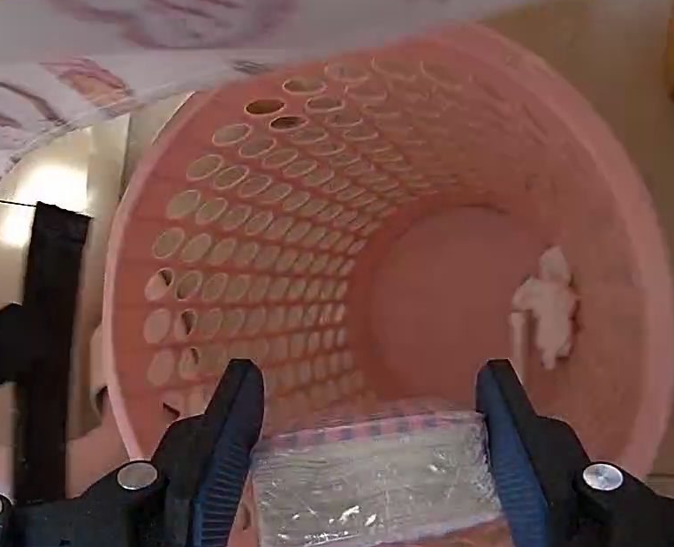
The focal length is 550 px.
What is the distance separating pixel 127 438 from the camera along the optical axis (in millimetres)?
236

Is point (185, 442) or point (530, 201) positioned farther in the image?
point (530, 201)

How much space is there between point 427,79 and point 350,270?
202mm

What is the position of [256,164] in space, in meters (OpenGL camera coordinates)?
(-0.041, 0.055, -0.271)

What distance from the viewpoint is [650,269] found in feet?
0.46

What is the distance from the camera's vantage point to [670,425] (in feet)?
1.04

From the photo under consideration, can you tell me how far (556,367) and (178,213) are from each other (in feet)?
0.85

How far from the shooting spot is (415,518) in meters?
0.10

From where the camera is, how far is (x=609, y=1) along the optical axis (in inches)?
13.15

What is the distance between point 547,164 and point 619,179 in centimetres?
7.3

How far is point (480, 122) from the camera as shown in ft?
0.76

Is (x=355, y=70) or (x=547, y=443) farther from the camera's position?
(x=355, y=70)

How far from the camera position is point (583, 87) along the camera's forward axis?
1.133 ft

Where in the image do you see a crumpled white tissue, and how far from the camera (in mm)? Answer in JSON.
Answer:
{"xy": [548, 304], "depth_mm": 346}

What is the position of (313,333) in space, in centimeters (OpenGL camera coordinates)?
(-1.6, -4.2, -37.1)

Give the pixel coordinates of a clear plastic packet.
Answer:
(375, 481)

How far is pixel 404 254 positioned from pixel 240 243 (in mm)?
142

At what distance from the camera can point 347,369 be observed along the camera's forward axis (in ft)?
1.28

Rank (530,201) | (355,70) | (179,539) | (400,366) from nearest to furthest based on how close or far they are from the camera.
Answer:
(179,539), (355,70), (530,201), (400,366)
